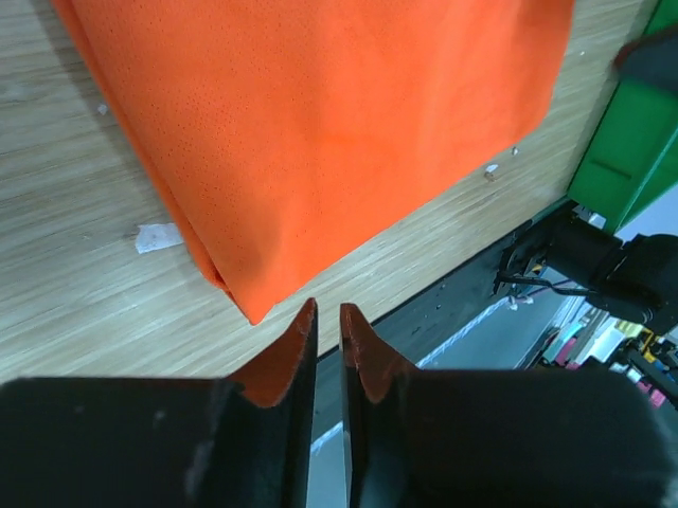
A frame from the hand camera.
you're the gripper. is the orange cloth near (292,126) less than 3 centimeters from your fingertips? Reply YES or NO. NO
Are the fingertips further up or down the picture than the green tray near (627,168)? down
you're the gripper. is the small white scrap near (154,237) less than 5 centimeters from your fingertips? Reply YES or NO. NO
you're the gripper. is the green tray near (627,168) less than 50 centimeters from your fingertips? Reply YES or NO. YES
